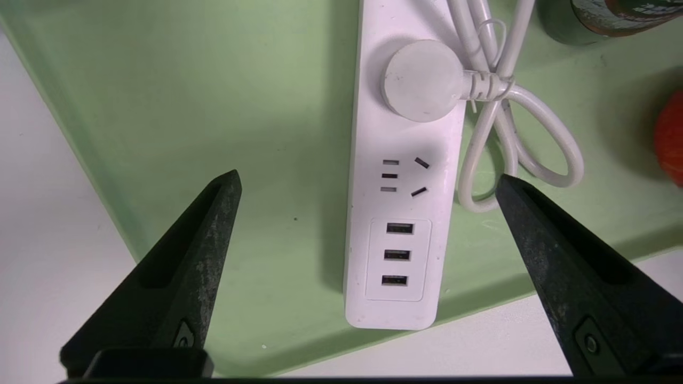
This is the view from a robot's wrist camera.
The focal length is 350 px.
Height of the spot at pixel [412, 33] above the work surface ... 0.032 meters.
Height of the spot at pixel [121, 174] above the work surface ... 0.000 meters.
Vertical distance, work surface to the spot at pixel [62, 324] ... 0.000 meters.
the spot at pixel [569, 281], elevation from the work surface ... 0.114 meters.
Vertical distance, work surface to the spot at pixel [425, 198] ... 0.032 meters.
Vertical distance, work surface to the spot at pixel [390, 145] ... 0.032 meters.
